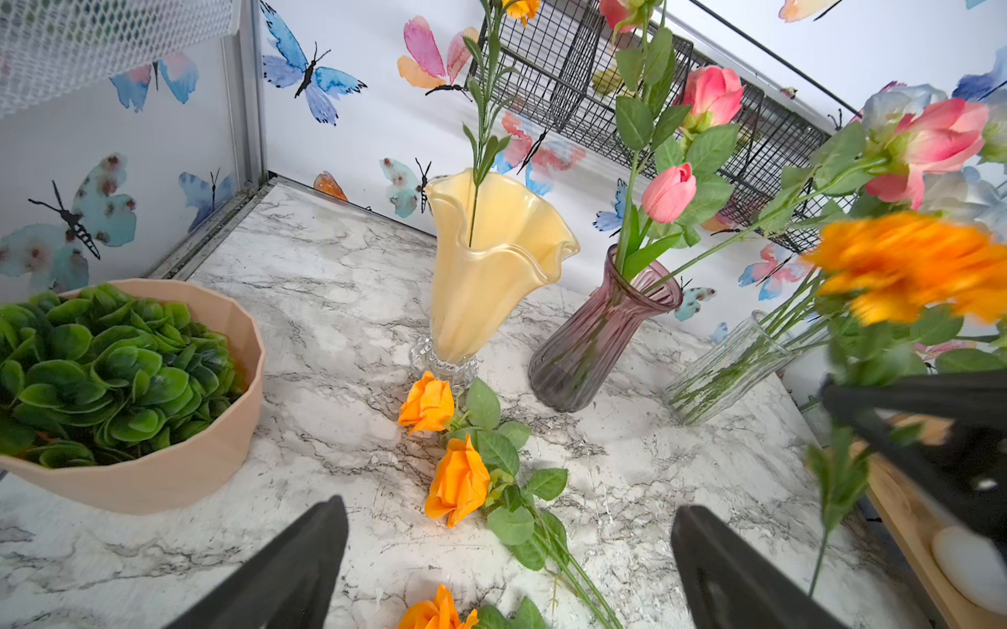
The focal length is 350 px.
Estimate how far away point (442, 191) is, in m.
0.304
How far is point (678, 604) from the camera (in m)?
0.393
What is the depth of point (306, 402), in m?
0.368
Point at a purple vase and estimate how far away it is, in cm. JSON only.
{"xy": [575, 359], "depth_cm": 44.4}
